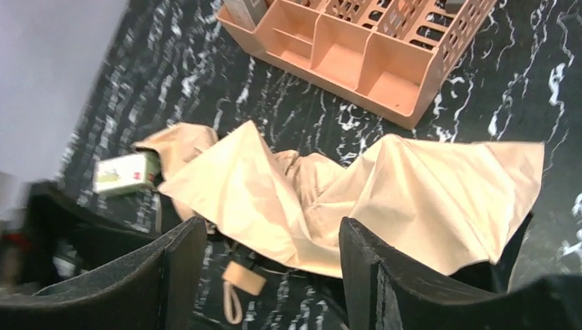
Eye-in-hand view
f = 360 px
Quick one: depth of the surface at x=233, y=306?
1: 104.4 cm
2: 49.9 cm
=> 2
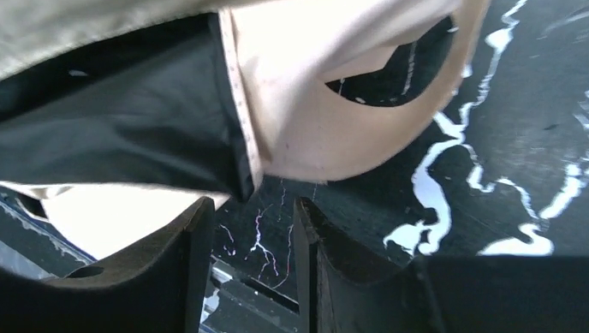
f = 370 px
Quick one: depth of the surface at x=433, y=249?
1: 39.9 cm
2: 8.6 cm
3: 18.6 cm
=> 3
